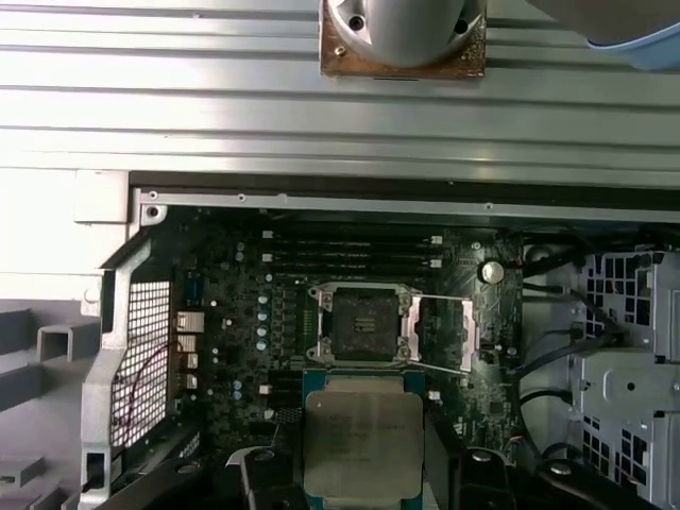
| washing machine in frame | False |
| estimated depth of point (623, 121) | 0.410 m |
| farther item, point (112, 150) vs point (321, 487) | Point (112, 150) |
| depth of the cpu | 0.151 m |
